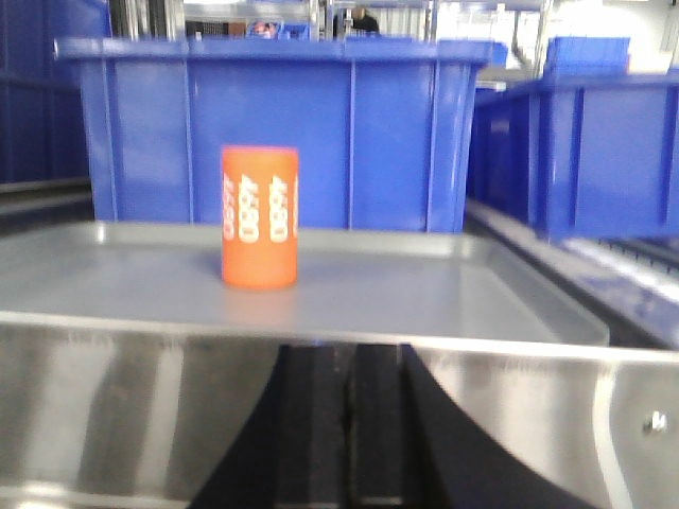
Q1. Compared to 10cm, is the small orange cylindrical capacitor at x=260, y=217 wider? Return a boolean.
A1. False

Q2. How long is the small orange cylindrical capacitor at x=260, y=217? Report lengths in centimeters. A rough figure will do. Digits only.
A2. 8

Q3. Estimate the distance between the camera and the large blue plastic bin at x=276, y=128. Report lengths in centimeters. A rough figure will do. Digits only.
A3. 44

